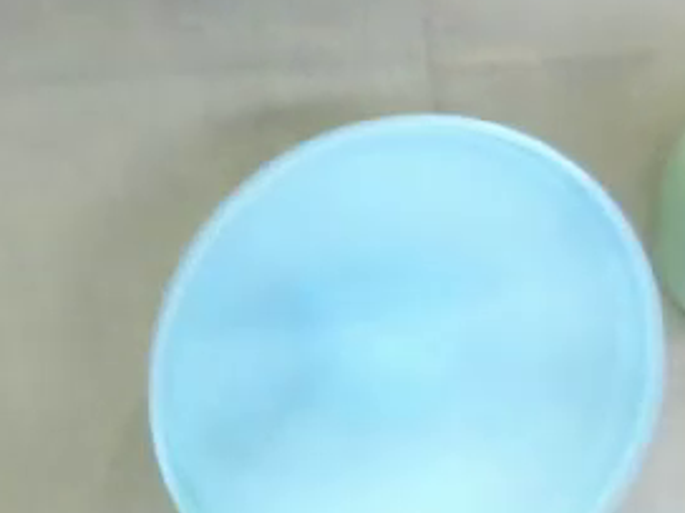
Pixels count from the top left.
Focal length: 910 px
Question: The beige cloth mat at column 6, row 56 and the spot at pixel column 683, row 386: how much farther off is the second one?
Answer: 0.081 m

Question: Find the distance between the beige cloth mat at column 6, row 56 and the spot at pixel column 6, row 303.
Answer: 0.063 m

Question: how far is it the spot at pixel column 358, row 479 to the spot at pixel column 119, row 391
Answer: 0.067 m

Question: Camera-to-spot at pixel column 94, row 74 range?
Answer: 0.216 m

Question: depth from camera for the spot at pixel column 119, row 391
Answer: 0.232 m

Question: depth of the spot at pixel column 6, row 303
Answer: 0.220 m

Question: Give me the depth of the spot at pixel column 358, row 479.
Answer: 0.235 m

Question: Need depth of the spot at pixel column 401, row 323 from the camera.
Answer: 0.236 m

